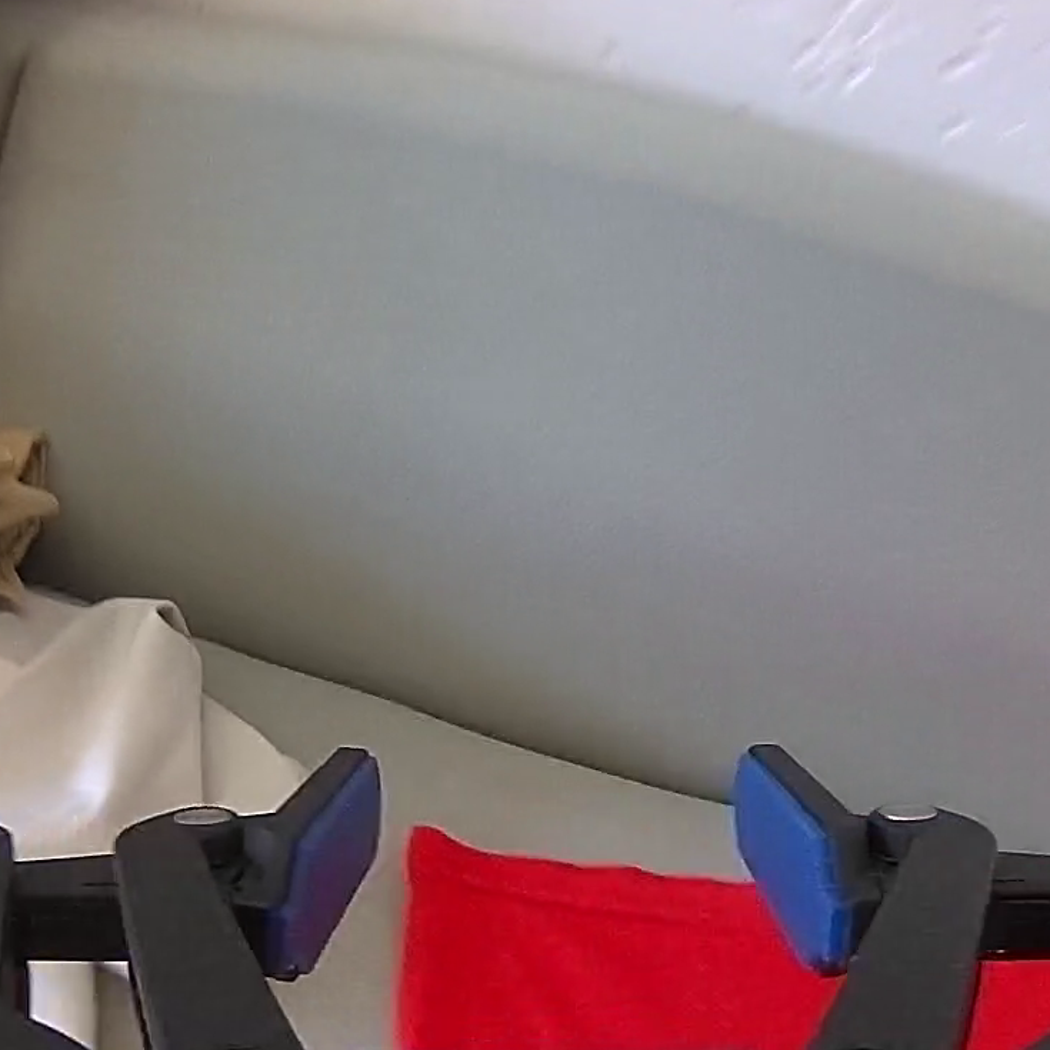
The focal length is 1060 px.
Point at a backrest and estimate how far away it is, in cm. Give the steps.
Location: (562, 416)
Edges: (627, 772), (825, 143)
Span in the image = sqrt((825 - 627)**2 + (772 - 143)**2) = 659 px
Physical span ~ 29.2 cm
Depth = focal length * physical span / span in the image = 1060 * 29.2 / 659 = 47.0 cm
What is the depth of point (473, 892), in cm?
36.6
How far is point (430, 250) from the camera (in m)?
0.448
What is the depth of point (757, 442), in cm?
43.4
